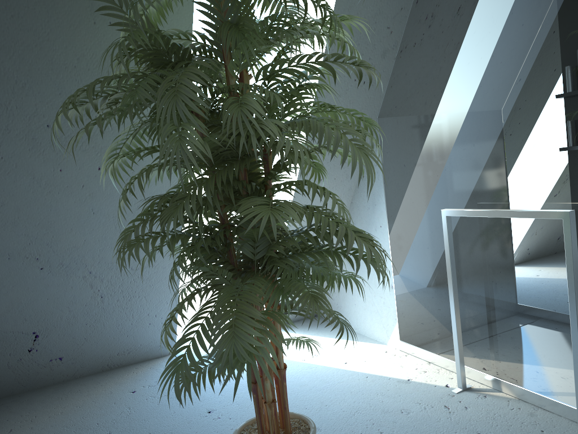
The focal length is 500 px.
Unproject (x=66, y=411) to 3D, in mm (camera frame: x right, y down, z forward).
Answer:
(-1180, 1030, 2659)

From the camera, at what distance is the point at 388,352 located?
2951mm

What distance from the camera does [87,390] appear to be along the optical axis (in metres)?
2.92

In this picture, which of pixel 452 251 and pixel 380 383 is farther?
pixel 380 383

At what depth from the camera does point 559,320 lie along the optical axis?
1.98 m

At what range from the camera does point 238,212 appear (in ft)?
3.98

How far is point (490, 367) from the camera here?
2345mm

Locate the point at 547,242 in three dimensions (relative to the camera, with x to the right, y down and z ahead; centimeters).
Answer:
(102, 10, 198)

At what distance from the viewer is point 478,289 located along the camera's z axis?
2.34 m

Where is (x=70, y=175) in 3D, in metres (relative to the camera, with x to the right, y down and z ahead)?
(-0.99, -0.19, 2.26)

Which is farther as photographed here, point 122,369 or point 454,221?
point 122,369

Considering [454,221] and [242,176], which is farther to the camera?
[454,221]

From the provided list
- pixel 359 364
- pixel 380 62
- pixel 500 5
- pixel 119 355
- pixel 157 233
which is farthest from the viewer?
pixel 119 355

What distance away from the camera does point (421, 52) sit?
246 centimetres

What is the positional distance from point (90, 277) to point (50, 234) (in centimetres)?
37

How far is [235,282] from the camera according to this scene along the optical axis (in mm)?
1505

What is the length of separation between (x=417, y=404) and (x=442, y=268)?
67 cm

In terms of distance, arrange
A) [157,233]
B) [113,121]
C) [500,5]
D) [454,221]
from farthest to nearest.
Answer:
[454,221], [113,121], [500,5], [157,233]

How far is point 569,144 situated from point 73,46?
6.26ft

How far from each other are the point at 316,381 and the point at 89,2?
2052mm

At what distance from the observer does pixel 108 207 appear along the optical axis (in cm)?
245

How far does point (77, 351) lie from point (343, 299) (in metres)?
1.73

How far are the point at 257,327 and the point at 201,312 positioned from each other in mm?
385
